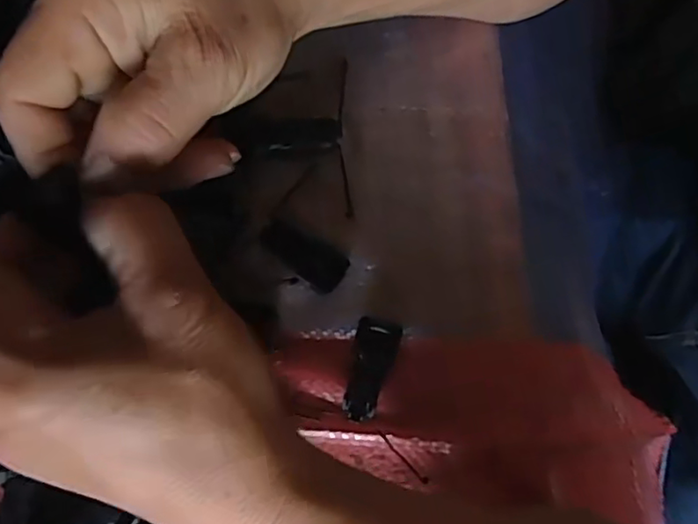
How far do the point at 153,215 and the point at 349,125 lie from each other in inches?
6.36

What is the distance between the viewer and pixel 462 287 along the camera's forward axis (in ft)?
0.974

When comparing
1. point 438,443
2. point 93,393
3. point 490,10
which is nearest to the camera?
point 93,393

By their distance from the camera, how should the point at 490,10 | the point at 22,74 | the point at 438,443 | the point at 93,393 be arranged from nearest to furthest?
the point at 93,393, the point at 22,74, the point at 438,443, the point at 490,10

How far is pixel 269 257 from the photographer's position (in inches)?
11.72

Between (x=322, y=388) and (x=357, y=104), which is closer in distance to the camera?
(x=322, y=388)

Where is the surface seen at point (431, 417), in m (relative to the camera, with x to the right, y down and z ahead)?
(0.039, 0.073, 0.283)

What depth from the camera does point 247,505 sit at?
0.169 m

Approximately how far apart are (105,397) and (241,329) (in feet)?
0.143

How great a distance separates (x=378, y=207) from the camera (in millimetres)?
310

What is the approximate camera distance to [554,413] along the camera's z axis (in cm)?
29.0

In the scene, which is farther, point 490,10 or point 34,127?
point 490,10

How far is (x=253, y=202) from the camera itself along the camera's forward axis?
0.993ft

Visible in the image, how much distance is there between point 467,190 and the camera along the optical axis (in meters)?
0.311

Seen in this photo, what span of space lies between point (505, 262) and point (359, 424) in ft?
0.348

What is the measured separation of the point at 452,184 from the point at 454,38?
81mm

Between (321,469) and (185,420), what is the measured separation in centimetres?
5.3

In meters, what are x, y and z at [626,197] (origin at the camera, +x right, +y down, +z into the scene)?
(0.189, -0.044, 0.410)

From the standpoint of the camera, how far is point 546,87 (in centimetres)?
39.3

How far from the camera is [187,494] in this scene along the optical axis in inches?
6.55

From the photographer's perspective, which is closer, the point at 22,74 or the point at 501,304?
the point at 22,74

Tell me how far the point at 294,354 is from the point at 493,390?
0.098 m

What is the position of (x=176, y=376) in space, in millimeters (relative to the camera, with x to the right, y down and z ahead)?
(-47, 31, 163)
